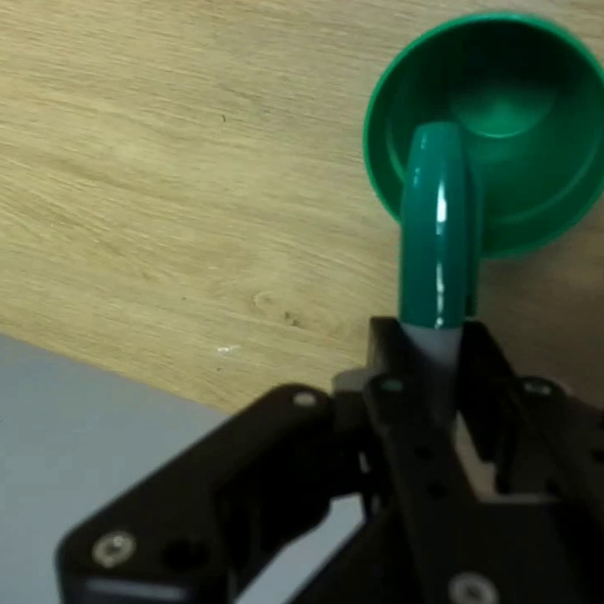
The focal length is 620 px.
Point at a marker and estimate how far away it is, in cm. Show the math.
Pixel: (437, 235)
Opposite edges: (400, 272), (476, 274)
Size in pixels = √((476 - 400)² + (274 - 272)²) = 76 px
Actual size ≈ 1.9 cm
Depth = focal length × actual size / size in pixels = 620 × 1.9 / 76 = 15.5 cm
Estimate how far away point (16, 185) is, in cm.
38.8
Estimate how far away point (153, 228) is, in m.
0.369
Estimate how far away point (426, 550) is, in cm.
7.5
